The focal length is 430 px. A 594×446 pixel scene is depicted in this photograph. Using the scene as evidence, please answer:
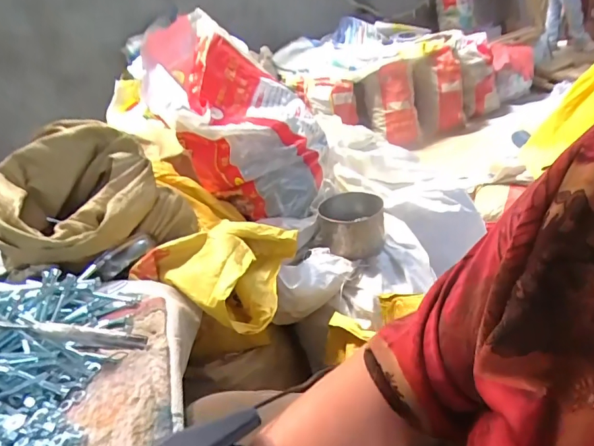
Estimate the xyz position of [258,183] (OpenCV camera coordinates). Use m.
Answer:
(-0.083, -0.086, 0.928)

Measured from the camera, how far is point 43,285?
0.568m

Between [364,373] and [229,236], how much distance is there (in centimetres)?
38.5

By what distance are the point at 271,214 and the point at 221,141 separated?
20.1 cm

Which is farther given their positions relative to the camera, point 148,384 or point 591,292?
point 148,384

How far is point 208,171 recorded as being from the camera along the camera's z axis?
3.034ft

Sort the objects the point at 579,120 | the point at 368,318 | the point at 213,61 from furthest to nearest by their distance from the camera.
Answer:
the point at 579,120, the point at 213,61, the point at 368,318

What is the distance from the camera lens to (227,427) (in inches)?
11.80

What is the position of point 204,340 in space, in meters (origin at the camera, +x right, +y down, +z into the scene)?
(-0.155, 0.197, 0.729)

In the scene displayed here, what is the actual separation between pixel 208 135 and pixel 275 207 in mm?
220

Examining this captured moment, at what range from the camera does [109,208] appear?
682mm

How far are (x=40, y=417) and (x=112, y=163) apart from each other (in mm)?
462

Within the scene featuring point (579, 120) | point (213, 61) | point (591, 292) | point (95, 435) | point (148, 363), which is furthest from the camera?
point (579, 120)

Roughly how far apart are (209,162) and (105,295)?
1.301 feet

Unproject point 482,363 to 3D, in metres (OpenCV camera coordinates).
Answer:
(0.100, 0.075, 0.223)

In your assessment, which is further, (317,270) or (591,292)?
(317,270)

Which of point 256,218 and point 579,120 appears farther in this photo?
point 579,120

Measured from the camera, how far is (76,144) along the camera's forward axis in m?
0.777

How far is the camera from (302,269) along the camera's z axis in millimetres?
779

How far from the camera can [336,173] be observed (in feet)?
3.801

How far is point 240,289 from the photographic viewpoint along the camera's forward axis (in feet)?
2.284

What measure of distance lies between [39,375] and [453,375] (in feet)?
1.393

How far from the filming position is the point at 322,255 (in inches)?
32.69
